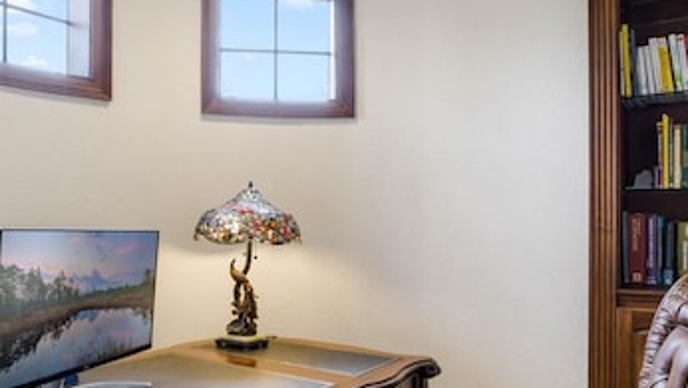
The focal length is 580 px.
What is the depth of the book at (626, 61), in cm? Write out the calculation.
Opposite edges: (626, 24), (627, 97)
Physical size ≈ 28.1 cm
Apparent size = √((627 - 626)² + (97 - 24)²) = 73 px
Depth = focal length × physical size / apparent size = 580 × 28.1 / 73 = 223.3 cm
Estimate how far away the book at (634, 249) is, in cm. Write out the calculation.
Opposite edges: (636, 213), (635, 285)
Physical size ≈ 28.0 cm
Apparent size = √((636 - 635)² + (285 - 213)²) = 72 px
Depth = focal length × physical size / apparent size = 580 × 28.0 / 72 = 225.6 cm
